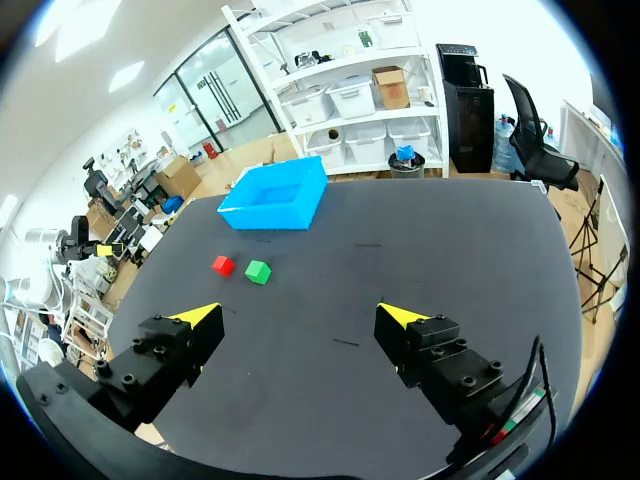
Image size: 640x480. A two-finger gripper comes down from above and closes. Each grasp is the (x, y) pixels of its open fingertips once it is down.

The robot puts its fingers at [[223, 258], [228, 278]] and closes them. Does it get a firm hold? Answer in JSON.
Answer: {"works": true}

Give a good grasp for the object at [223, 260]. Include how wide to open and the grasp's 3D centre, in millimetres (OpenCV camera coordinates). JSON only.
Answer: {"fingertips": [[211, 270], [240, 260]], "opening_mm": 82, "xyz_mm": [-177, 69, 427]}

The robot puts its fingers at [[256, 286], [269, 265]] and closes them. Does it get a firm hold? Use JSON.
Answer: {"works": true}

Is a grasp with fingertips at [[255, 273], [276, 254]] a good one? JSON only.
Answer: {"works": false, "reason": "finger_hits_object"}

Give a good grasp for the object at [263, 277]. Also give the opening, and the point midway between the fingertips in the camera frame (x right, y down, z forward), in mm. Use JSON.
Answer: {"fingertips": [[249, 283], [270, 264]], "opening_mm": 54, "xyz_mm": [-88, 74, 375]}

